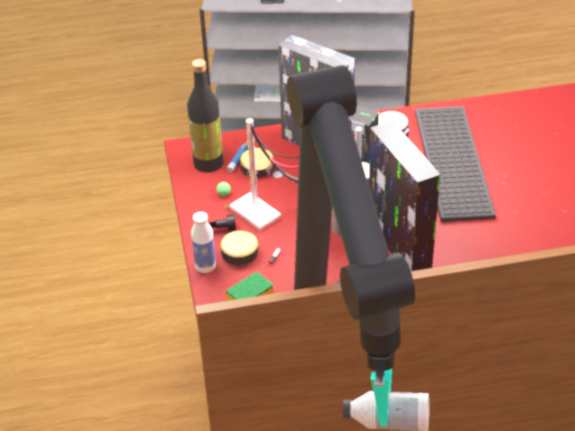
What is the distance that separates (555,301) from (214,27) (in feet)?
6.362

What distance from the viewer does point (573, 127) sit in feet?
9.262

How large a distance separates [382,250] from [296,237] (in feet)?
1.243

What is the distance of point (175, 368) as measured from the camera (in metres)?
3.376

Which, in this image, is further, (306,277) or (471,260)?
(471,260)

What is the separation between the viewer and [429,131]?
2.797 m

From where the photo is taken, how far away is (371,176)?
2.459 metres

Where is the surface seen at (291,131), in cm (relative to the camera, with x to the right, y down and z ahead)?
(1.0, -21.3, 277.8)

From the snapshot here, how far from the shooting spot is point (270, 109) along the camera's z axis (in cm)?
387.2

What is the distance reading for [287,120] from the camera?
276.5cm

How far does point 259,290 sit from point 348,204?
727 millimetres

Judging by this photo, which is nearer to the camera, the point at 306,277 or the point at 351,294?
the point at 351,294

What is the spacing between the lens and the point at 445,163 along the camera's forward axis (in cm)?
269.8

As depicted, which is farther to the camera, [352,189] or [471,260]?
[471,260]

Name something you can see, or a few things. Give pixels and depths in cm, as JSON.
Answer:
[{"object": "box", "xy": [403, 195], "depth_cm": 232.5}, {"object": "marker", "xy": [237, 157], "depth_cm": 273.9}]

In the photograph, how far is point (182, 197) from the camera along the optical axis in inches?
104.49

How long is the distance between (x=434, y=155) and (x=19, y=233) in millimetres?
1746

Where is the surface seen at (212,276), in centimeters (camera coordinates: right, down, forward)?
(-16.8, 13.6, 245.1)
